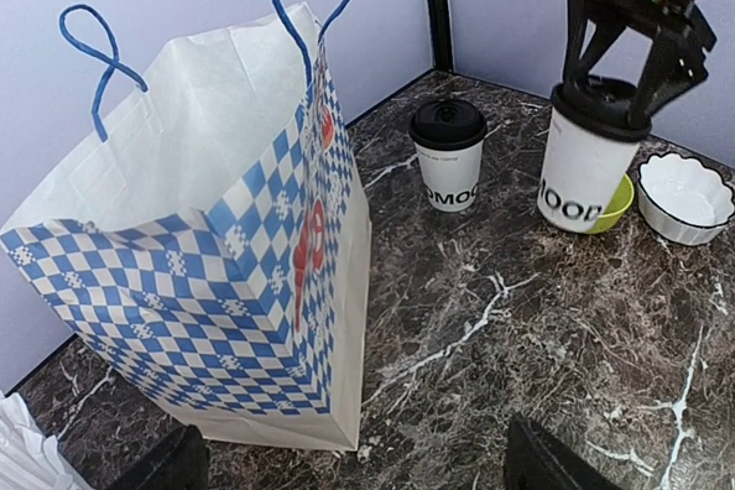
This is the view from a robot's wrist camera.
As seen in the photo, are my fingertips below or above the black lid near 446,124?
In the photo, the fingertips are below the black lid near 446,124.

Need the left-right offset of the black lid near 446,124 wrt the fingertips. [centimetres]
Close to 10.0 cm right.

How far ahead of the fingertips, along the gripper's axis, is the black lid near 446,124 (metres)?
Something like 0.370 m.

